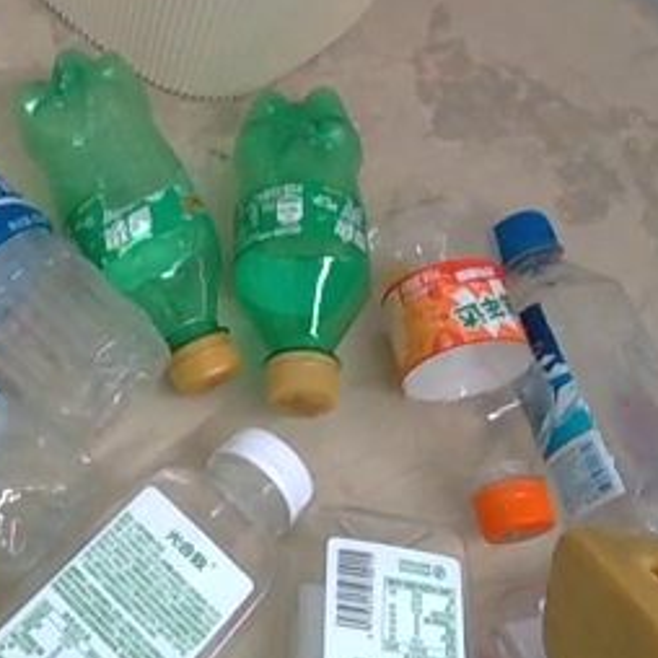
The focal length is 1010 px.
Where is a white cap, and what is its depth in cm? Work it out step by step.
Pixel: (257, 446)
Endpoints: (237, 436), (310, 502)
Apparent size = sqrt((310 - 237)**2 + (502 - 436)**2) = 98 px
Physical size ~ 3.7 cm
Depth = focal length * physical size / apparent size = 1010 * 3.7 / 98 = 38.1 cm
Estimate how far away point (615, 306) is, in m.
0.460
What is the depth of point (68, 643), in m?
0.330
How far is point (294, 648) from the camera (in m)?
0.365
